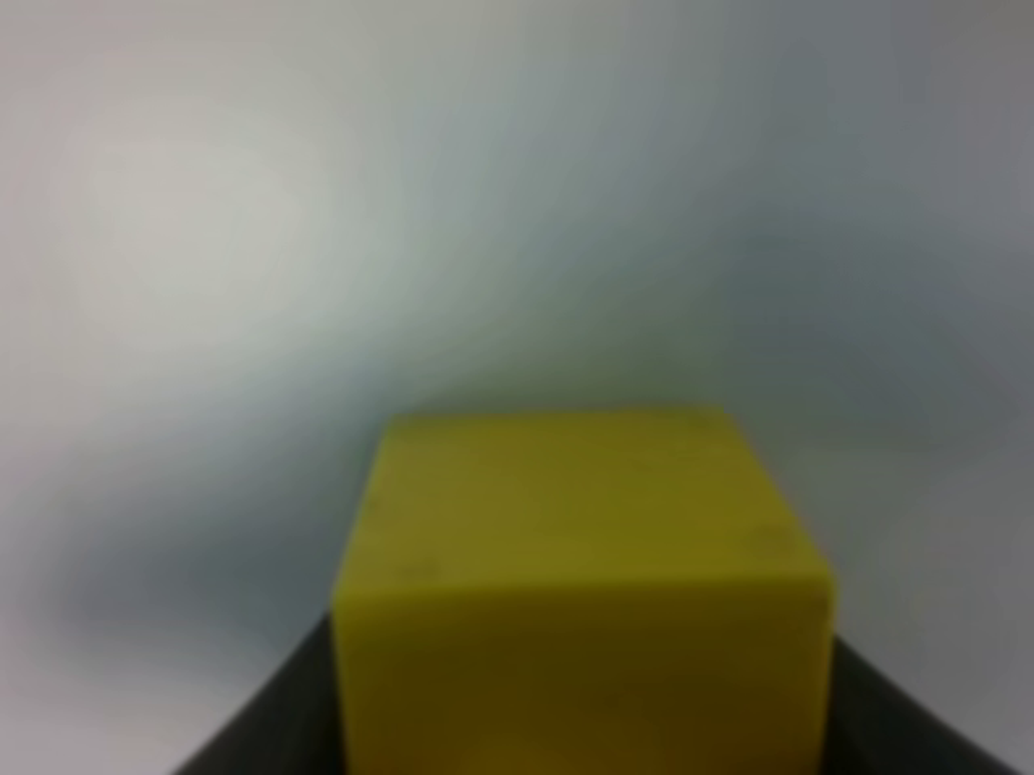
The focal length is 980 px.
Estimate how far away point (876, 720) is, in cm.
8.9
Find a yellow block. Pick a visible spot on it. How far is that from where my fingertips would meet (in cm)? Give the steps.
Where the fingertips would meet: pixel (540, 633), depth ≈ 12.0 cm
Yellow block: pixel (579, 593), depth ≈ 7.8 cm
Ahead = object depth − fingertip depth = 7.8 − 12.0 = -4.2 cm
Right of the fingertips ≈ 0.2 cm
Down from the fingertips ≈ -1.4 cm
Total distance = √(ahead² + right² + down²) = √((-4.2)² + 0.2² + (-1.4)²) = 4.4 cm
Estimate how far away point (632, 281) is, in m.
0.110
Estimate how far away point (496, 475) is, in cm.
9.7
